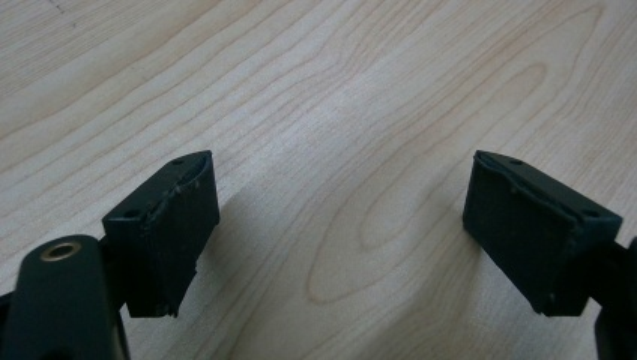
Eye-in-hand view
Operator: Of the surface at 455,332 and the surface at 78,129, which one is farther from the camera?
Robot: the surface at 78,129
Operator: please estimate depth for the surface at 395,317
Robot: That's 8.9 cm.
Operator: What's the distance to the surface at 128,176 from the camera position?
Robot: 10.8 cm, roughly.
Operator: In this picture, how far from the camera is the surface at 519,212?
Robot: Approximately 7.0 cm.
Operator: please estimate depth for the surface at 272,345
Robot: Estimated at 8.9 cm.
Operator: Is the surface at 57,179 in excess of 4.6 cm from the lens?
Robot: yes
